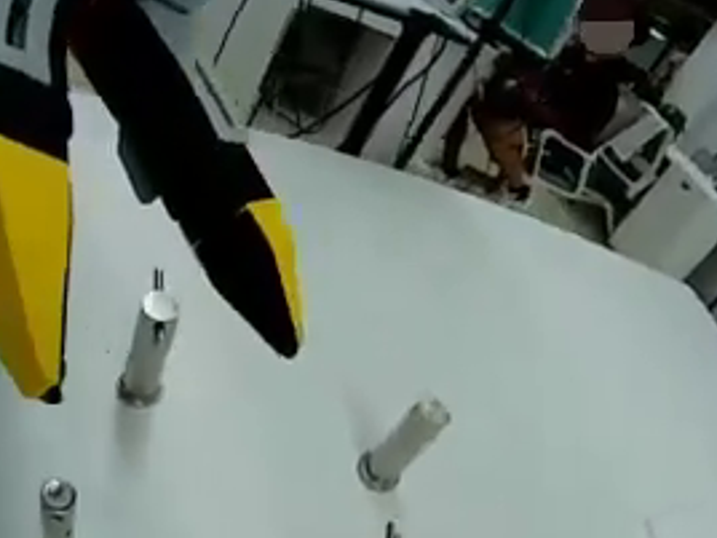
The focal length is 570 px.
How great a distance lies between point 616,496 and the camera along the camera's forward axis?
1.313ft

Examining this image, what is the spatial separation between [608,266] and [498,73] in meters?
1.852

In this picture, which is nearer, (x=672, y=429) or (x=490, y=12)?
(x=672, y=429)

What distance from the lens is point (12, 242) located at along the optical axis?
0.285ft

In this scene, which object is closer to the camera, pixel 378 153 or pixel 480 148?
pixel 378 153

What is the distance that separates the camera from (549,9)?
1.673 m

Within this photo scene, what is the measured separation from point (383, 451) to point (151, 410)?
12.8cm

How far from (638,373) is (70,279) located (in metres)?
0.569

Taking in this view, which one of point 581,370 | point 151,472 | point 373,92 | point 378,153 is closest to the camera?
point 151,472

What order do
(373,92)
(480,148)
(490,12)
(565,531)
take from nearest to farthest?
(565,531) < (373,92) < (490,12) < (480,148)

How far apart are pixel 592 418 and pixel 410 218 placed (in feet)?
0.872

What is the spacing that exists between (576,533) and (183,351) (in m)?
0.292

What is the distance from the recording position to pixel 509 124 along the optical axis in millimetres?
2329

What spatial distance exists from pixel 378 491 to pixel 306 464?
4.5 cm

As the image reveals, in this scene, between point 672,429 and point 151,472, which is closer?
point 151,472

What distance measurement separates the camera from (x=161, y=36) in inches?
6.33

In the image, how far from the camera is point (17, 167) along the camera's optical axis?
0.301 feet

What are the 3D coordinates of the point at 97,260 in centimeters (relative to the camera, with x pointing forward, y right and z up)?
(34.0, -16.8, 1.0)

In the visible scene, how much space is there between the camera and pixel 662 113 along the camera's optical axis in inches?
139.40

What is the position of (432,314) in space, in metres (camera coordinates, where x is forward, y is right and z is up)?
(0.466, 0.061, -0.037)

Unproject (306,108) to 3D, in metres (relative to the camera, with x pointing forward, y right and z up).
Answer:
(2.487, -0.231, 0.729)

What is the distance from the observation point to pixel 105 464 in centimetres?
24.1

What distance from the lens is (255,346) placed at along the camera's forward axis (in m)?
0.348
